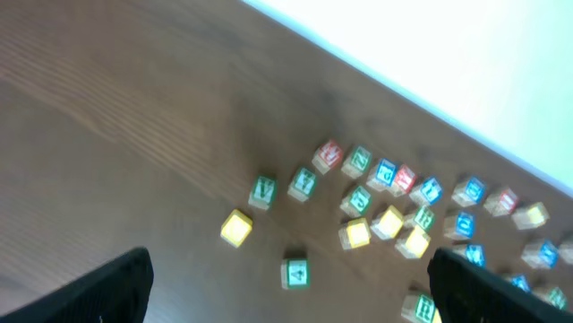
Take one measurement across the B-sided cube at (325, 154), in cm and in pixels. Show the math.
True size ≈ 3.6 cm
Endpoints: (319, 147), (334, 165)
Size in pixels = √((334 − 319)² + (165 − 147)²) = 23 px
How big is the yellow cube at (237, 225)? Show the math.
True size ≈ 3.9 cm
Endpoints: (226, 241), (245, 215)
Size in pixels = √((245 − 226)² + (241 − 215)²) = 32 px
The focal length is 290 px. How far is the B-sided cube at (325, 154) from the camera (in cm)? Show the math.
Depth = focal length × true size / size in pixels = 290 × 3.6 / 23 = 45.4 cm
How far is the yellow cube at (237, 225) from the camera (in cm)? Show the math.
Depth = focal length × true size / size in pixels = 290 × 3.9 / 32 = 35.3 cm
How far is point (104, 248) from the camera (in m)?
0.359
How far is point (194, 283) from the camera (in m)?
0.371
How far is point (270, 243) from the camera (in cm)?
41.0
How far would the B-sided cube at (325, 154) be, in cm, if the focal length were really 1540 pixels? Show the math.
Depth = focal length × true size / size in pixels = 1540 × 3.6 / 23 = 241.0 cm
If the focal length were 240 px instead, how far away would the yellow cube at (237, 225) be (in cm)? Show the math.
Depth = focal length × true size / size in pixels = 240 × 3.9 / 32 = 29.2 cm
